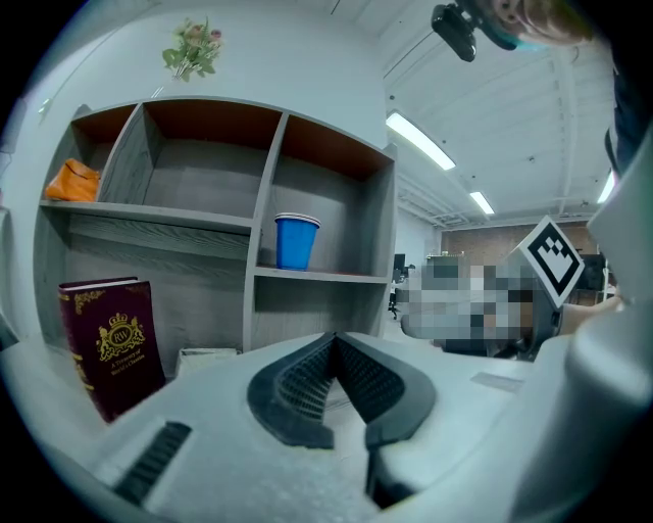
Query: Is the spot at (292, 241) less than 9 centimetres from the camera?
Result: No
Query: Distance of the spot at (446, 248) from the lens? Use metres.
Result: About 4.291 metres.
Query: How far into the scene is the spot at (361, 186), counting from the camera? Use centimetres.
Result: Roughly 42.1 centimetres.
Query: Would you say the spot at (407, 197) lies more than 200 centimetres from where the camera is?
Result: Yes
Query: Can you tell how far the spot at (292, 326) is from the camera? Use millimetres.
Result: Close to 357 millimetres.
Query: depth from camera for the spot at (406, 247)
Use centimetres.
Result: That's 387.3 centimetres.
